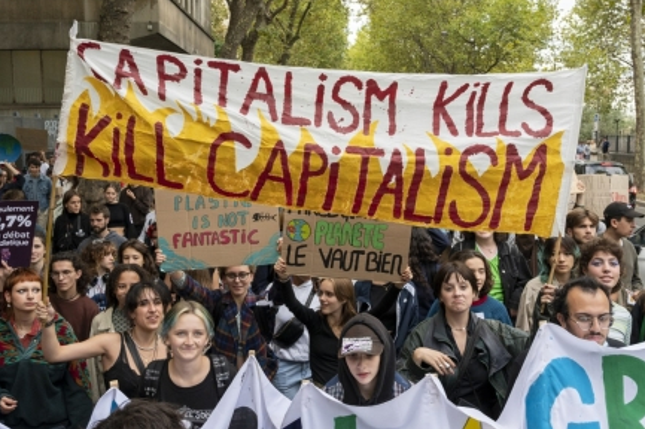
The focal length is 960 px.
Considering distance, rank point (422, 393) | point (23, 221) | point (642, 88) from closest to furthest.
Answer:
point (422, 393) → point (23, 221) → point (642, 88)

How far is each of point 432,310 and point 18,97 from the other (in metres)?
26.2

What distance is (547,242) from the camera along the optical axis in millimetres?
7061

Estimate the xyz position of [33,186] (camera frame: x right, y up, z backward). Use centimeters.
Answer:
(-407, 39, -1343)

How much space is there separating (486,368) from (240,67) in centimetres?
212

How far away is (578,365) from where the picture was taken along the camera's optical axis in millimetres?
4402

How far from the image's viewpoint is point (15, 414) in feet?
15.8

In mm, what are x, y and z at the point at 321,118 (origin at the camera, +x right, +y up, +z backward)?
(-8, 540, -5365)

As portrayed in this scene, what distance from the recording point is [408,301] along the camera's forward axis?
633 cm

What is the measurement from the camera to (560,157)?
5242 millimetres

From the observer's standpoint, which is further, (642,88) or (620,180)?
(642,88)

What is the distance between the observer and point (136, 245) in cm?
701

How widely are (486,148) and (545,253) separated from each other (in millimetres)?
1962

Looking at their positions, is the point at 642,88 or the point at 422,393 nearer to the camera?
the point at 422,393

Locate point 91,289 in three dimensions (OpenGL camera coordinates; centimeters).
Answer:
(-167, -54, -691)

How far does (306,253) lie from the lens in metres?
6.22

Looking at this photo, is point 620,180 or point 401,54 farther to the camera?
point 401,54

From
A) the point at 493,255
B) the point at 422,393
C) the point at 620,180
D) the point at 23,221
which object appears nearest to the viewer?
the point at 422,393

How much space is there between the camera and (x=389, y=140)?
534 centimetres

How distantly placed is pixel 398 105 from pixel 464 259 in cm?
108

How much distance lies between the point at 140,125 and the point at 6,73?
25692mm

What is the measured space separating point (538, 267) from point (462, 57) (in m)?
46.5

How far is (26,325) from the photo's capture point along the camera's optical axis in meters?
5.10
